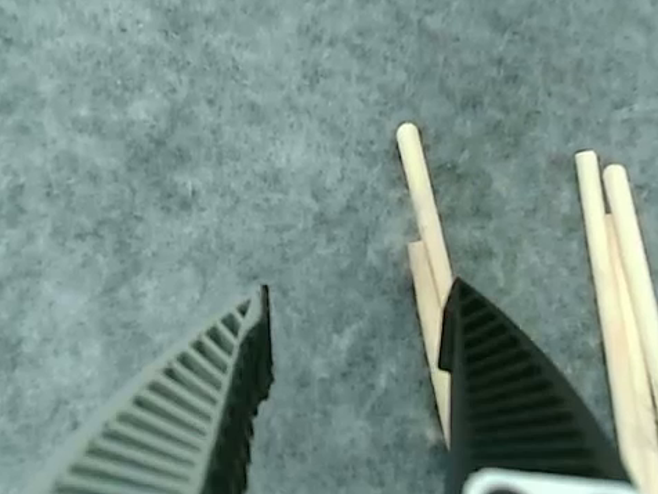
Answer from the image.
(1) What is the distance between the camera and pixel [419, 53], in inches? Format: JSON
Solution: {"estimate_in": 7.1}
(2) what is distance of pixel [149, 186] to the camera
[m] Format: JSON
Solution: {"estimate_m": 0.167}
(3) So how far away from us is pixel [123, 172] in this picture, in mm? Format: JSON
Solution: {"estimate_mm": 166}
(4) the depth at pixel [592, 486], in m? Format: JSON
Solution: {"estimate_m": 0.075}
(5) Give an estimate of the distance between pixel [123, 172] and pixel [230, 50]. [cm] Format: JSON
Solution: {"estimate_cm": 4.4}
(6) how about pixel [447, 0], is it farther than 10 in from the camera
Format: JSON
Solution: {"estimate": false}
